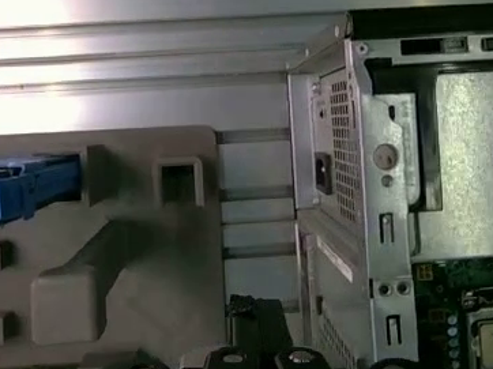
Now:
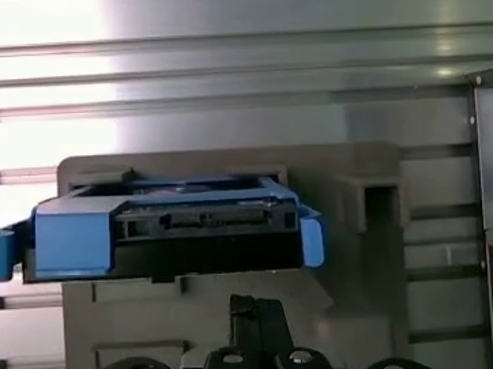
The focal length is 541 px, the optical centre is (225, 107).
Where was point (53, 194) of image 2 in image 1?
out of view
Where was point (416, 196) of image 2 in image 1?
[234, 178]
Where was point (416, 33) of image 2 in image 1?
[237, 23]
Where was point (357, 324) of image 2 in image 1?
[63, 280]
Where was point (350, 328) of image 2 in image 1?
[56, 284]
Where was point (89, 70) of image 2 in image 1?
out of view
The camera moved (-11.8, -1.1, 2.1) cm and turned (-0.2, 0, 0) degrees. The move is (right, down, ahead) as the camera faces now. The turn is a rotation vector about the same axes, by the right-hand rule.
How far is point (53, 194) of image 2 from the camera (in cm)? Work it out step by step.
Same point in image 1: out of view, so can't triangulate
Depth ≈ 34.4 cm
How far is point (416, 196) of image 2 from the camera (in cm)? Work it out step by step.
Same point in image 1: (234, 178)
Lens distortion: small
With the camera's turn undone = (234, 178) rotated by (0.2, 0, 0) degrees = (234, 176)
Shift in x = 234 − 416 = -182 px
Pixels from centre = 234 − 225 = 9 px
Depth = (focal length × move right − pixels from centre × move ahead) ÷ shift = (541 × (-11.8) − 9 × 2.1) ÷ (-182) = (-6383.8 − 18.9) ÷ (-182) = -6402.7 ÷ (-182) = 35.2 cm
